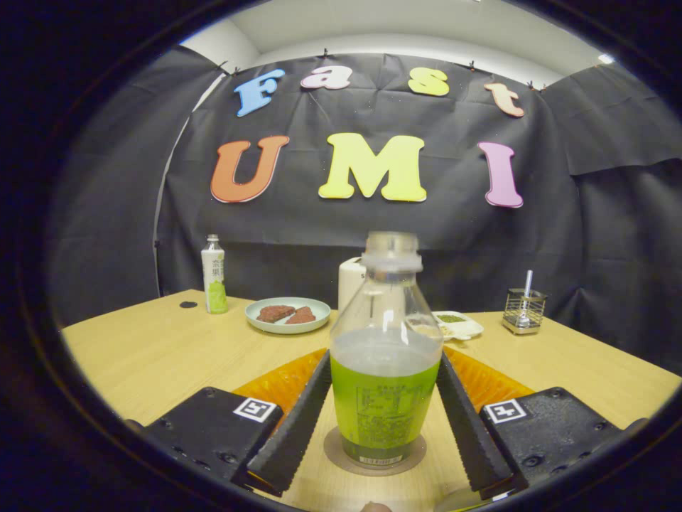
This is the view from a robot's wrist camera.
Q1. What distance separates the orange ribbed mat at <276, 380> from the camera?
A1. 4.3 inches

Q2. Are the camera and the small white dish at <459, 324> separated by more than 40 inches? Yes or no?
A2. no

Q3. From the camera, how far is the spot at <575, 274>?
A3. 21.1 inches

